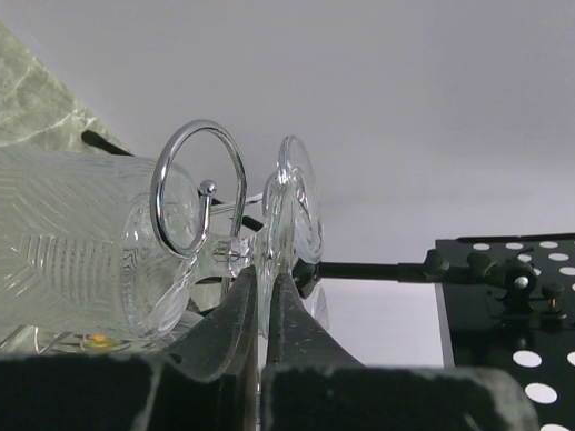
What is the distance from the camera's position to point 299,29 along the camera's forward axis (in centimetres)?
43.8

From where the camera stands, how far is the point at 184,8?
0.42 metres

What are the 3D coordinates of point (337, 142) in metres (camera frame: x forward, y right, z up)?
(0.606, 0.069, 0.101)

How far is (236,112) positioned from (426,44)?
243 millimetres

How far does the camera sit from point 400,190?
0.70 m

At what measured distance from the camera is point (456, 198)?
27.77 inches

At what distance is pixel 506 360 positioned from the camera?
37.8 centimetres

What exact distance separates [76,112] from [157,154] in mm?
141

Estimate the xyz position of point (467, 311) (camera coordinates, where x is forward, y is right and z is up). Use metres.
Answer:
(0.459, 0.192, -0.103)

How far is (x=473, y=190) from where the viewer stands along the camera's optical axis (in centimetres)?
68.0

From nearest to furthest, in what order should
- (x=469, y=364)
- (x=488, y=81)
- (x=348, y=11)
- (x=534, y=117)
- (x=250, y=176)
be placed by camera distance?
(x=469, y=364), (x=348, y=11), (x=488, y=81), (x=534, y=117), (x=250, y=176)

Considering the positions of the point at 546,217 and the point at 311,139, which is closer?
the point at 311,139

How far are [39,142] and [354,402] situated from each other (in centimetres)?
54.0

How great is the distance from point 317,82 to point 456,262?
0.25 metres

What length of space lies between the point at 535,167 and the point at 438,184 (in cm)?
13.4

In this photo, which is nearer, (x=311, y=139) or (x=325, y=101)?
(x=325, y=101)

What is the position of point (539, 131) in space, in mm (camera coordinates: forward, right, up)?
(542, 316, 105)

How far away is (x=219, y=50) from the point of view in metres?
0.47

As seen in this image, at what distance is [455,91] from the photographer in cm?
49.7

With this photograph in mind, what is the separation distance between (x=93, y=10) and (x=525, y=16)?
414 millimetres

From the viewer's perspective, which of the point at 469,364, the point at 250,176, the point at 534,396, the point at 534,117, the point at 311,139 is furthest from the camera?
the point at 250,176

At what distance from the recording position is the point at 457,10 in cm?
40.5

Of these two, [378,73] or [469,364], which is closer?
[469,364]
